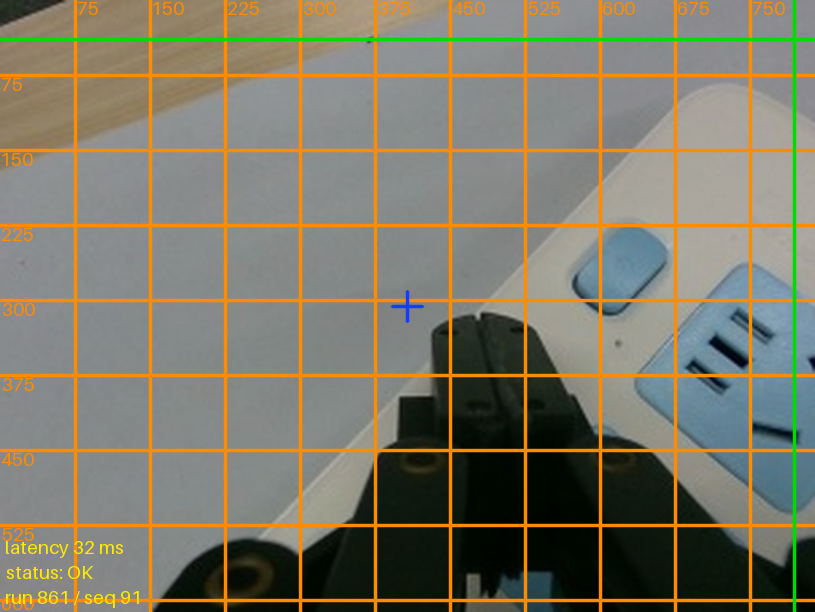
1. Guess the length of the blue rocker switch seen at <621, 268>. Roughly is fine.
0.02 m
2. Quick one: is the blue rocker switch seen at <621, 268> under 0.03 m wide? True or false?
true
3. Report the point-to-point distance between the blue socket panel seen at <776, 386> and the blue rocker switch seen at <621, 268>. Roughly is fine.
0.03 m
